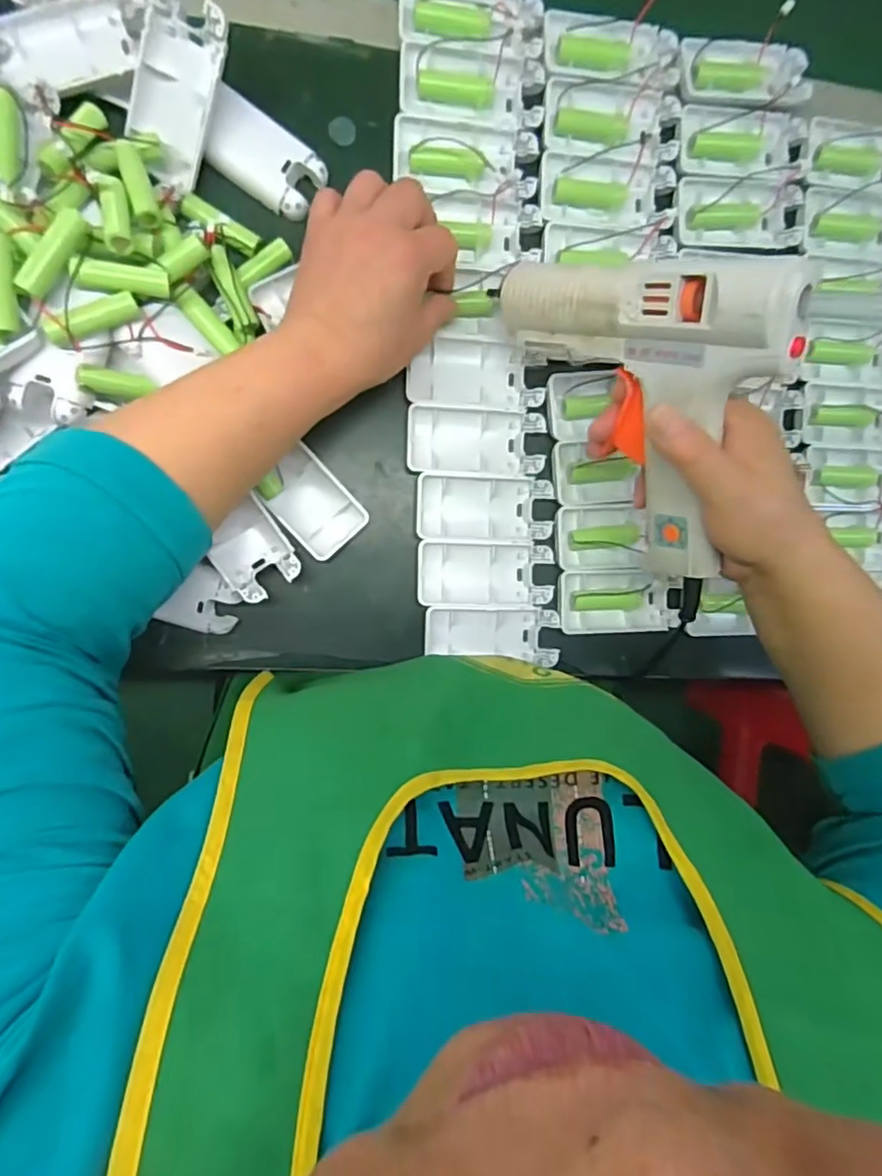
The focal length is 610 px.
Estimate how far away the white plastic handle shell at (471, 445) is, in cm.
41.9
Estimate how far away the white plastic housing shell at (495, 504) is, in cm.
41.9
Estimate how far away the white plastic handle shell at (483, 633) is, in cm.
42.4
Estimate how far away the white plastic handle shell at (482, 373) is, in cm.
41.8
